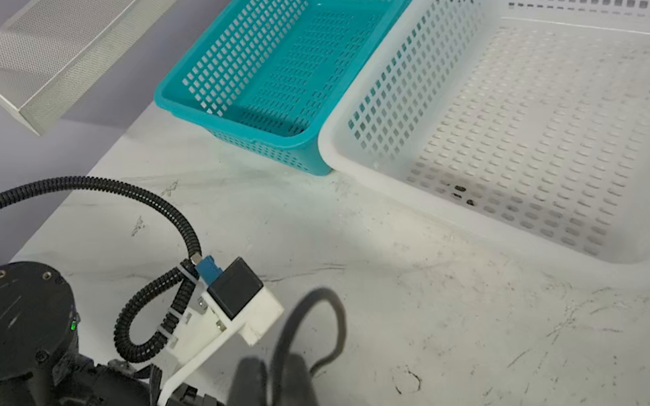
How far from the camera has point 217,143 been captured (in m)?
0.615

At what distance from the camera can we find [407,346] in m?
0.412

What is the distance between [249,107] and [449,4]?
291 millimetres

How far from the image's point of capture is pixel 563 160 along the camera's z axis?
0.447m

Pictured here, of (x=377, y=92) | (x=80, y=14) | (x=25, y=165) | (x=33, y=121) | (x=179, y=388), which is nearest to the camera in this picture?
(x=179, y=388)

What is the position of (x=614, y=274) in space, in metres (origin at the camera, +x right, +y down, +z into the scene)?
(0.162, 0.034, 0.292)

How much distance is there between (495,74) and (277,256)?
1.010 feet

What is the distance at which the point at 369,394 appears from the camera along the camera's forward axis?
40.1cm

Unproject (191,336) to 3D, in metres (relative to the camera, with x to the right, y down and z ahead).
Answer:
(-0.088, 0.079, 0.301)

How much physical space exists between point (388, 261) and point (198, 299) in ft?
0.669

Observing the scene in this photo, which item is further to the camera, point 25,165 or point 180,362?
point 25,165

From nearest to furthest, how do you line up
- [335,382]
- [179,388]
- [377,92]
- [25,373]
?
[25,373], [179,388], [335,382], [377,92]

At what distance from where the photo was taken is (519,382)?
0.377m

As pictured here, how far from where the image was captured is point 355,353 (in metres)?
0.420

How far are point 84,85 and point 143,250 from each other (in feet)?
0.701

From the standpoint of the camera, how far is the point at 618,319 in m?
0.380

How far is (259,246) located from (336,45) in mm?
308

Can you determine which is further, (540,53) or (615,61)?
(540,53)

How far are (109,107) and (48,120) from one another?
0.210 m

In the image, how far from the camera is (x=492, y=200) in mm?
447

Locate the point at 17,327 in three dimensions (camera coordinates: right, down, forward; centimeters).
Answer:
(-14.6, 5.5, 21.0)

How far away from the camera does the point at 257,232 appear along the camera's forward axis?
516mm

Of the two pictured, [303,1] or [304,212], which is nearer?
[304,212]
